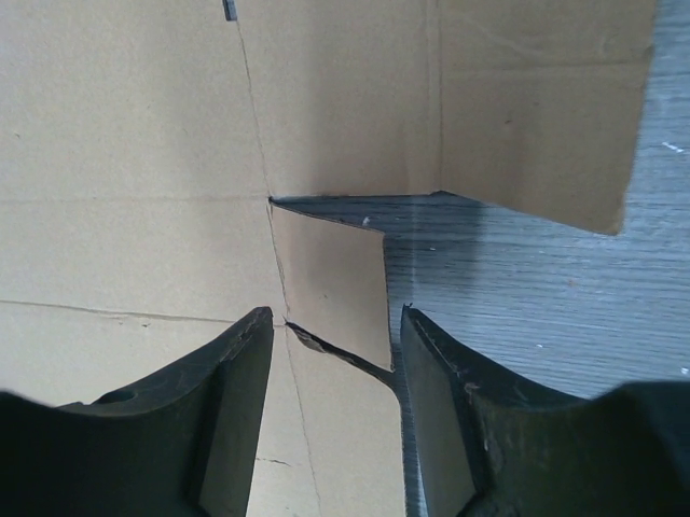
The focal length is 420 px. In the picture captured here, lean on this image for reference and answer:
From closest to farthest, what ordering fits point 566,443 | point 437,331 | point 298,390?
1. point 566,443
2. point 437,331
3. point 298,390

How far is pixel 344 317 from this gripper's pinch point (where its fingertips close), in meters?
0.033

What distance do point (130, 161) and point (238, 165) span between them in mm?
51

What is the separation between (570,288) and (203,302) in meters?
0.157

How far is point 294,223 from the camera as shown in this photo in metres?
0.169

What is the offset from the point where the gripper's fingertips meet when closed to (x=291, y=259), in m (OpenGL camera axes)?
(-0.018, 0.020, -0.028)

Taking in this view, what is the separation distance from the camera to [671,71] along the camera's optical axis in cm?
11.2

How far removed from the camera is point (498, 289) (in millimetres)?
154

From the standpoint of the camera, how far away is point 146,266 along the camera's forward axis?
8.02 inches

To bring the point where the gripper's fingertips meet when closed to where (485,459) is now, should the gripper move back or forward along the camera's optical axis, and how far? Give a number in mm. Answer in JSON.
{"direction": "back", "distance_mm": 87}

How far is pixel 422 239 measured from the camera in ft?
0.506

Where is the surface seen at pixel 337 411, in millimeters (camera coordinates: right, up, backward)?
(-1, -74, -209)

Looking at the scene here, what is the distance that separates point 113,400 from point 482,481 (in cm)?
6.1

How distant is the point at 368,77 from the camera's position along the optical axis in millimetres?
135

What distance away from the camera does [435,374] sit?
0.309 ft

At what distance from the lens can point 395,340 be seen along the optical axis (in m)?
0.179

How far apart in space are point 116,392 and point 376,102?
0.112 m

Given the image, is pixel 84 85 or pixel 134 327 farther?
pixel 134 327

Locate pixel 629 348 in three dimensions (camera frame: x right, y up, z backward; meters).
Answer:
(0.104, -0.030, -0.150)

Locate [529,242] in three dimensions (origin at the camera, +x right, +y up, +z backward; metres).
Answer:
(0.065, 0.007, -0.143)

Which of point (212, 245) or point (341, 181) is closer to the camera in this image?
point (341, 181)

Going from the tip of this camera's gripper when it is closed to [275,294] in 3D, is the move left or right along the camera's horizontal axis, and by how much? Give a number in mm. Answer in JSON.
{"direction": "left", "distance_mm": 26}

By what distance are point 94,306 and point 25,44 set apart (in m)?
0.126

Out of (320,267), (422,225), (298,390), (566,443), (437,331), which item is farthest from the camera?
(298,390)

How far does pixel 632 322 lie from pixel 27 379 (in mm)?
339

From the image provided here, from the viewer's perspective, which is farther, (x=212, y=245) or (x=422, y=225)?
(x=212, y=245)

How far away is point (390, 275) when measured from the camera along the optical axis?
0.164 metres
